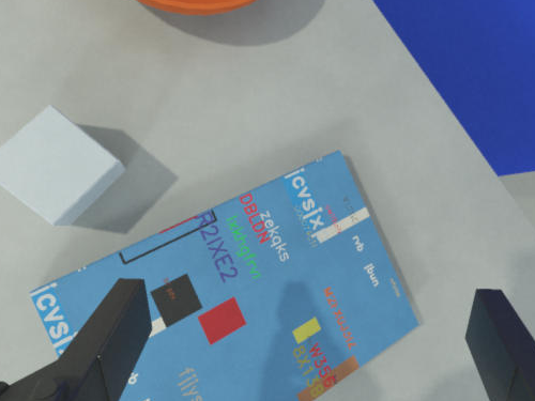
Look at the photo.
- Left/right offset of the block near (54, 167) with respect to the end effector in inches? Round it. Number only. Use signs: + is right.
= -5
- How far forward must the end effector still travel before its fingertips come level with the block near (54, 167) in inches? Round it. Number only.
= 3
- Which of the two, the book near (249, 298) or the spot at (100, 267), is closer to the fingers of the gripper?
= book near (249, 298)
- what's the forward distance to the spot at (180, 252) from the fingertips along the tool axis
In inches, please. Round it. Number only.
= 3
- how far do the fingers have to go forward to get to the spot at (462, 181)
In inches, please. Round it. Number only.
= 8
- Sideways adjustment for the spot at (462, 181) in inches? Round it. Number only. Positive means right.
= 5
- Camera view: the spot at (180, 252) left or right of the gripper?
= left
